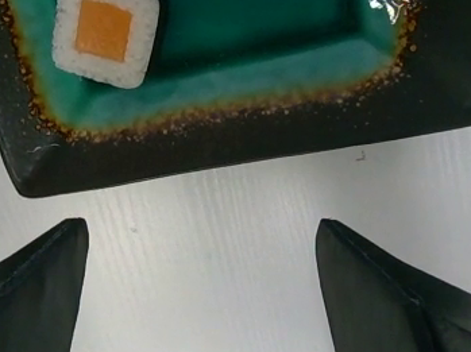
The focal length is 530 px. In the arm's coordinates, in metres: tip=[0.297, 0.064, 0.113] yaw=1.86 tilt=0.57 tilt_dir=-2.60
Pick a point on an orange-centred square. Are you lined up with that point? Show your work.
Orange-centred square: at (107, 28)
Going straight down, the gripper lands at: (230, 149)
Offset right in the image: about -0.048 m
Offset up in the image: about 0.050 m
Image right, in the arm's axes = (cos(yaw), sin(yaw)) = (cos(1.86), sin(1.86)) = (-0.285, 0.958)
Image up, in the arm's axes = (-sin(yaw), cos(yaw)) = (-0.958, -0.285)
Move = offset right * image right + offset up * image up = -0.048 * (-0.285, 0.958) + 0.050 * (-0.958, -0.285) = (-0.034, -0.060) m
Target = tip + move = (0.297, 0.064) + (-0.034, -0.060) = (0.263, 0.004) m
Distance to move = sqrt((-0.034)^2 + (-0.060)^2) = 0.069 m
Lined up (within 0.02 m)? 0.069 >= 0.02, so no
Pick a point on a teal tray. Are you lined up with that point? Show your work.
Teal tray: at (417, 103)
Going straight down, the gripper lands at: (230, 149)
Offset right in the image: about 0.073 m
Offset up in the image: about 0.022 m
Image right, in the arm's axes = (cos(yaw), sin(yaw)) = (cos(1.86), sin(1.86)) = (-0.285, 0.958)
Image up, in the arm's axes = (-sin(yaw), cos(yaw)) = (-0.958, -0.285)
Move = offset right * image right + offset up * image up = 0.073 * (-0.285, 0.958) + 0.022 * (-0.958, -0.285) = (-0.042, 0.064) m
Target = tip + move = (0.297, 0.064) + (-0.042, 0.064) = (0.255, 0.128) m
Distance to move = sqrt((-0.042)^2 + 0.064^2) = 0.077 m
Lined up (within 0.02 m)? 0.077 >= 0.02, so no
